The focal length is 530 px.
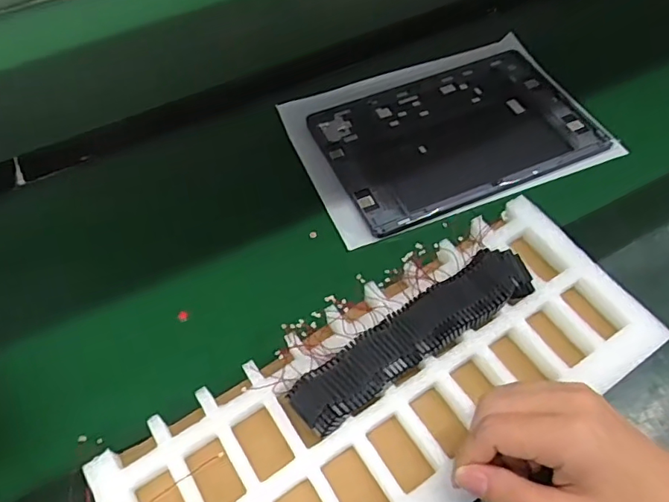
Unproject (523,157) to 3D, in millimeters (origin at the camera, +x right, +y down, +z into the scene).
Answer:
(177, -88, 495)

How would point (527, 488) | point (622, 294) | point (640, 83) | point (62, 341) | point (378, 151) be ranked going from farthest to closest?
point (640, 83), point (378, 151), point (62, 341), point (622, 294), point (527, 488)

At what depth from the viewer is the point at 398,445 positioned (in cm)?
35.6

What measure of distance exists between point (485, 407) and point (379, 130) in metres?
0.311

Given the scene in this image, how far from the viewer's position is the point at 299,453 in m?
0.334

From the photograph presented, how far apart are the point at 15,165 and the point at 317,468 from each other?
421 millimetres

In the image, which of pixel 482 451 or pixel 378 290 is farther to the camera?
pixel 378 290

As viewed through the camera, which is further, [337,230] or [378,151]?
[378,151]

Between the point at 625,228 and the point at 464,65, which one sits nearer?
the point at 625,228

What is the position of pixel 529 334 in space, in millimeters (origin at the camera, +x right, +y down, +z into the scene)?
(137, 58, 371)

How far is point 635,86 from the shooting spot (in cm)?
92.5

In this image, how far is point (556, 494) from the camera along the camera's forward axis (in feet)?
0.920

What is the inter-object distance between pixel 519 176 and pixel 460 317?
18.0 cm

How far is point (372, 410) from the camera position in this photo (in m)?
0.349

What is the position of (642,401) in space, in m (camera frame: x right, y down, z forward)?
(0.214, 0.105, 0.367)

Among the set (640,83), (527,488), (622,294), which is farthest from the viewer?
(640,83)

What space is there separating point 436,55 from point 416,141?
14.9cm

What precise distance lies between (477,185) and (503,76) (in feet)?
0.497

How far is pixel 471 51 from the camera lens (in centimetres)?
58.1

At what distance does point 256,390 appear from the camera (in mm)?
351

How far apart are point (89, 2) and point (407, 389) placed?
66.2 cm

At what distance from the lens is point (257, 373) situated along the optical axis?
357 mm

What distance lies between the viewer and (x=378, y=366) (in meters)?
0.340
